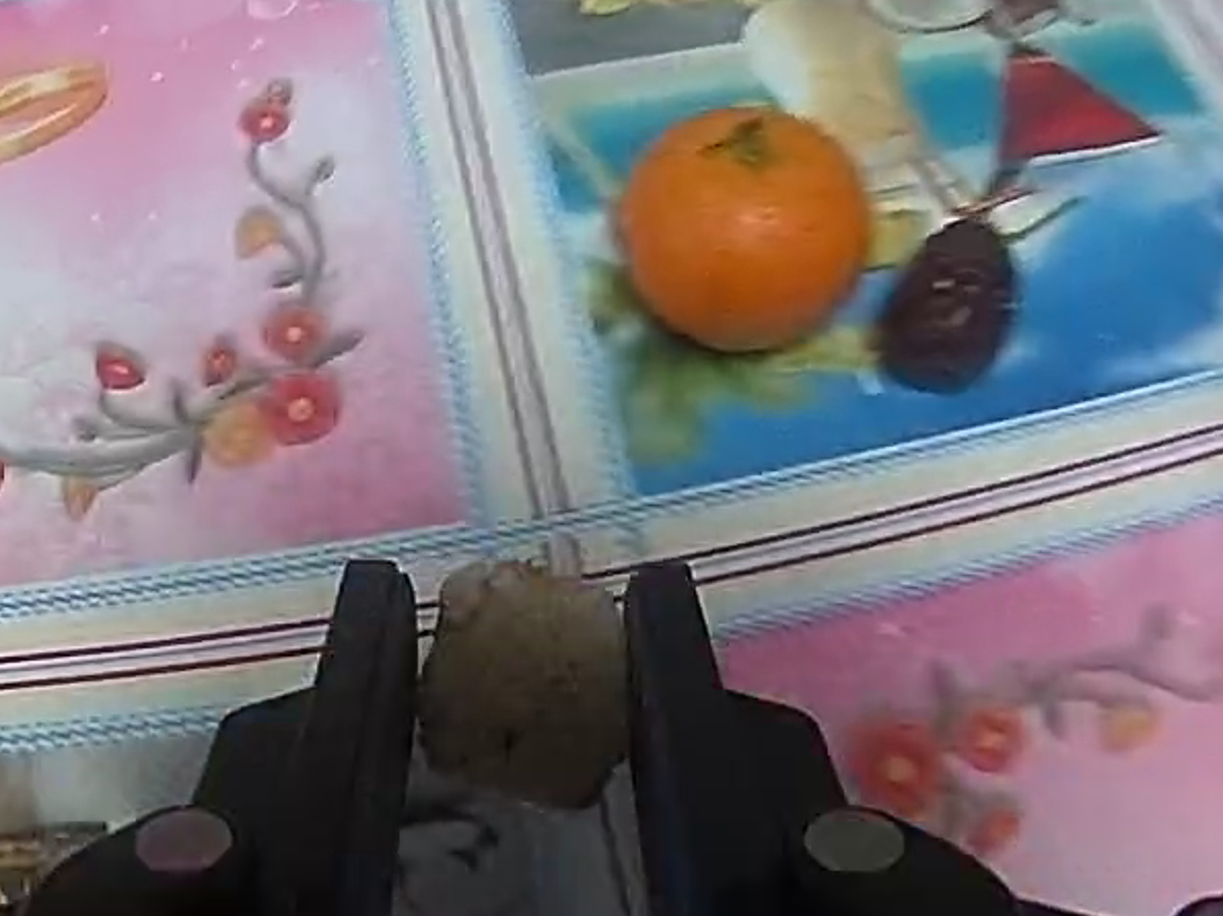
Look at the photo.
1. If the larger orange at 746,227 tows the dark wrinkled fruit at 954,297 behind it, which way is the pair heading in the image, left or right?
left
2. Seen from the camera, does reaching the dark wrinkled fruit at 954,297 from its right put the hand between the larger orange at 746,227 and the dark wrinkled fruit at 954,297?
no
